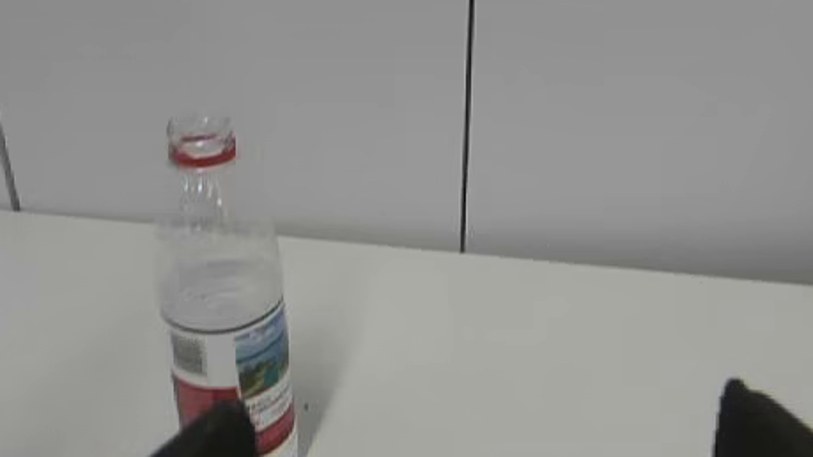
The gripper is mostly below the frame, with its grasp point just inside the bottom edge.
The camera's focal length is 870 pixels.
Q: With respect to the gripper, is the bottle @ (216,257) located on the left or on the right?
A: Left.
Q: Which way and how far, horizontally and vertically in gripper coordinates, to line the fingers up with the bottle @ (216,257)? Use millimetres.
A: Left 125 millimetres and down 96 millimetres.
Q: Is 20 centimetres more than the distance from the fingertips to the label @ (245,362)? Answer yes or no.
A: No.
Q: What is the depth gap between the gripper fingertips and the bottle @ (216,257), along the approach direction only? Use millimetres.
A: Roughly 290 millimetres.
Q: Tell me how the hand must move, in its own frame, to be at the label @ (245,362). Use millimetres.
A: Left 116 millimetres, down 150 millimetres and forward 282 millimetres.
